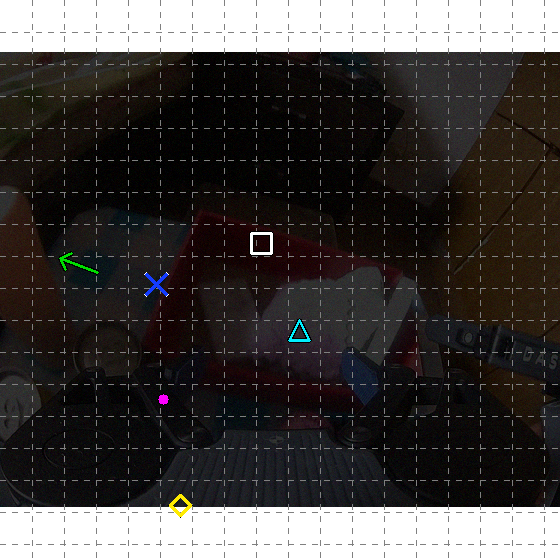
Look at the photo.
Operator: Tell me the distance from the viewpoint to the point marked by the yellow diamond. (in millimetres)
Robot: 37 mm
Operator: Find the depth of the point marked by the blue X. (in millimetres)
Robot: 308 mm
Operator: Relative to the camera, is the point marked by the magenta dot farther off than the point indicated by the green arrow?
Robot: No
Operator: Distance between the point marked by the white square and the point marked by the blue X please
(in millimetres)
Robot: 135 mm
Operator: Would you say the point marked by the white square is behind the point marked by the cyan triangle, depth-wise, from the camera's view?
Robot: Yes
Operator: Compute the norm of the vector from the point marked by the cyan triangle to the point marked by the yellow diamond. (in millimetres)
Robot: 248 mm
